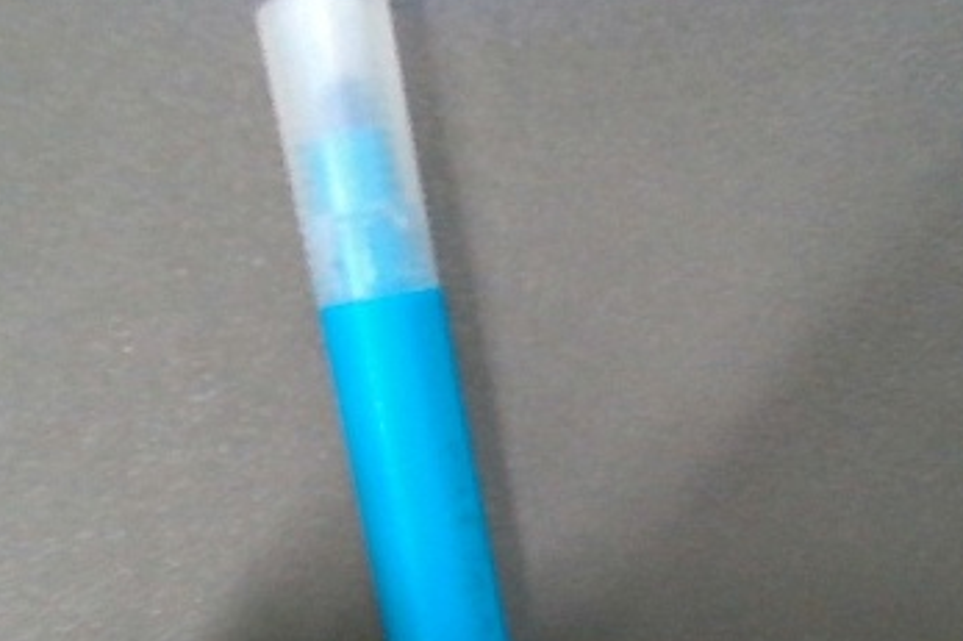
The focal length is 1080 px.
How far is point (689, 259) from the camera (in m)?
0.136
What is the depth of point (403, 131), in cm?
12.5
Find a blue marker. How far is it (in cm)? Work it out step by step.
Location: (420, 586)
Opposite edges: (359, 511), (481, 486)
Size in the image = sqrt((481 - 359)**2 + (511 - 486)**2) = 125 px
Physical size ~ 1.5 cm
Depth = focal length * physical size / size in the image = 1080 * 1.5 / 125 = 13.0 cm
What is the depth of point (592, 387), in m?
0.139
